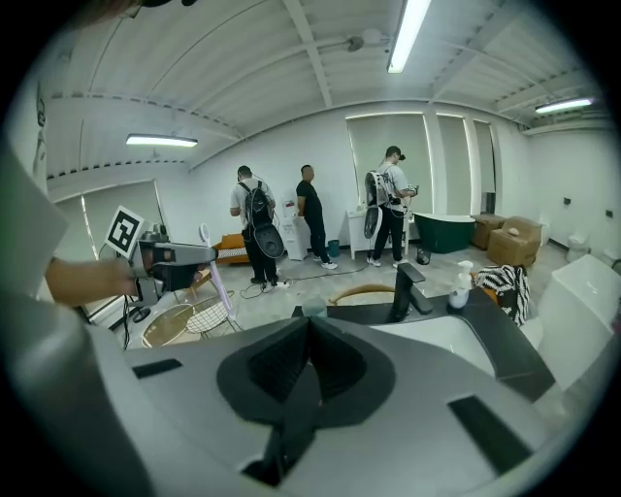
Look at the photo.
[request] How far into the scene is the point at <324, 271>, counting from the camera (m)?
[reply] 2.245 meters
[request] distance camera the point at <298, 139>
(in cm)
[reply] 237.9 centimeters
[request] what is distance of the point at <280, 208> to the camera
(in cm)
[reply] 290.9 centimeters
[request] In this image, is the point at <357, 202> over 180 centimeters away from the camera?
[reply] yes
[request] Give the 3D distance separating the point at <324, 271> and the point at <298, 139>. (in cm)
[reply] 244.3 centimeters
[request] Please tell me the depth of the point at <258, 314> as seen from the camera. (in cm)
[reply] 156.6 centimeters
